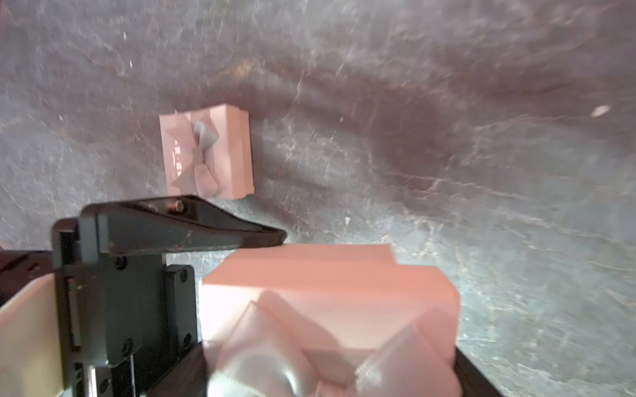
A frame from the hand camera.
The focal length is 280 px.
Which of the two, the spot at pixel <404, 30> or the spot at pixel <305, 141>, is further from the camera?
spot at pixel <305, 141>
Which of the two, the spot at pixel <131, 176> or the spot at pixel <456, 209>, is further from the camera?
spot at pixel <131, 176>
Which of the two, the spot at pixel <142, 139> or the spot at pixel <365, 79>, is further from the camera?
spot at pixel <142, 139>
